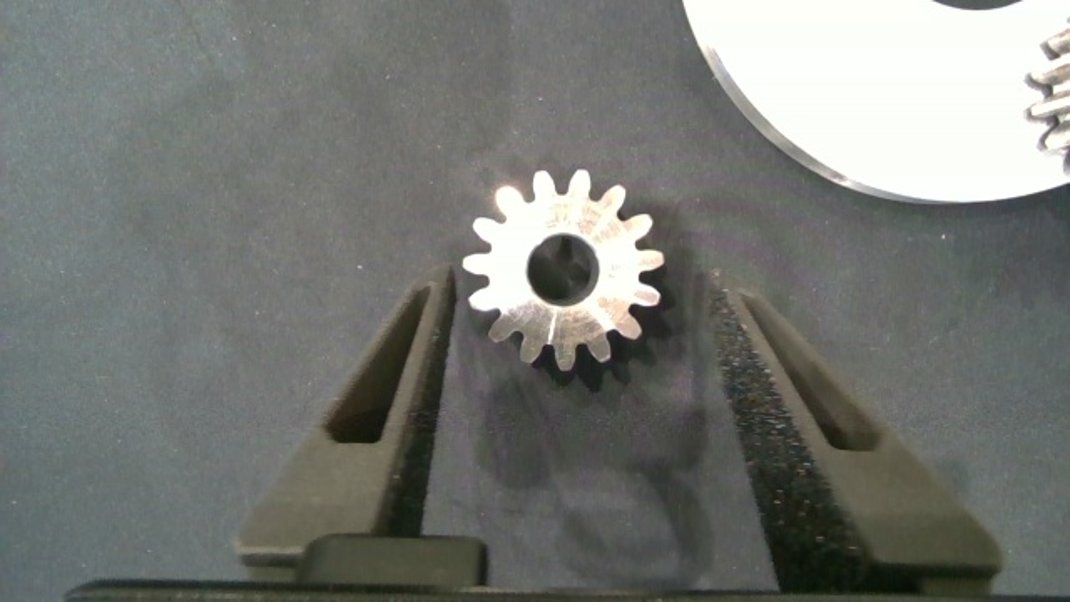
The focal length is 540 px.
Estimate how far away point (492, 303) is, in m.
0.114
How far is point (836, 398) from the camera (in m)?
0.087
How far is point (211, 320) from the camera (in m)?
0.141
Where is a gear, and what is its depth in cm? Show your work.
Pixel: (565, 320)
Endpoints: (468, 270), (642, 270)
Size in pixels = 642 - 468 = 174 px
Actual size ≈ 3.7 cm
Distance from the camera = focal length · actual size / size in pixels = 540 · 3.7 / 174 = 11.5 cm
